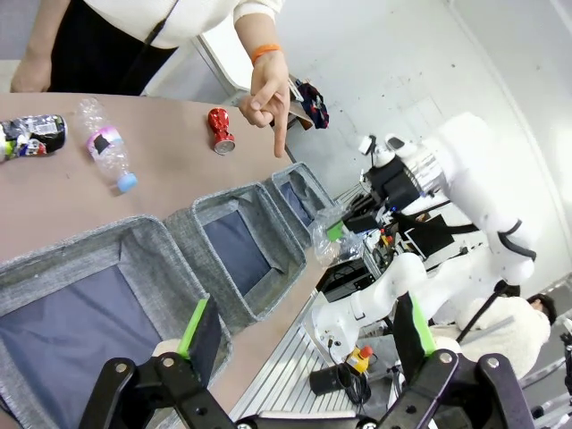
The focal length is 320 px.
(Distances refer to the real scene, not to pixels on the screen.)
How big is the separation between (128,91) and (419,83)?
3290mm

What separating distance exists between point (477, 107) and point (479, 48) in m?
0.676

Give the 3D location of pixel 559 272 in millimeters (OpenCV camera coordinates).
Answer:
(3258, 639, 2914)

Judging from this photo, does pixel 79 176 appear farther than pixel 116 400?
Yes

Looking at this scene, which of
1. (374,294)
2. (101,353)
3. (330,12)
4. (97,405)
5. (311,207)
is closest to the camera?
(97,405)

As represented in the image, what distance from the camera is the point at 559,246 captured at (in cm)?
285.8

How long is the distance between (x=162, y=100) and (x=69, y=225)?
425 mm

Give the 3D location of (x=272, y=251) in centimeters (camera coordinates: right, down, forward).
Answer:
(-3.9, 7.4, 73.9)

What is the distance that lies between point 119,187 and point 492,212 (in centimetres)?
61.8

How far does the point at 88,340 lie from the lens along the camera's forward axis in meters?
0.317

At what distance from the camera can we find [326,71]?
343.5cm

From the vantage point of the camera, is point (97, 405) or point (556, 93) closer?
point (97, 405)

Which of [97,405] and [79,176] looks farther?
[79,176]

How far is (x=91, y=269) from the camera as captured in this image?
363 millimetres

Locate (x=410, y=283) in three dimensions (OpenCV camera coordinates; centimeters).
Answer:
(35.1, 18.7, 88.5)

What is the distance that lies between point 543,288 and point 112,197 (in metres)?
4.343

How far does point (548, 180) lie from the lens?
2.789 m

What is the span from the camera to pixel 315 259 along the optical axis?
0.949 m

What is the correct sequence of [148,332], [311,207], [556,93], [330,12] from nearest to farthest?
[148,332] → [311,207] → [556,93] → [330,12]

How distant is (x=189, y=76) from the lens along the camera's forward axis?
1406mm

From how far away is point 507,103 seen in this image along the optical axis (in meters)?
2.820

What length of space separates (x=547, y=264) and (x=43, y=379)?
170.25 inches

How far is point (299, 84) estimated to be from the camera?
8.867ft
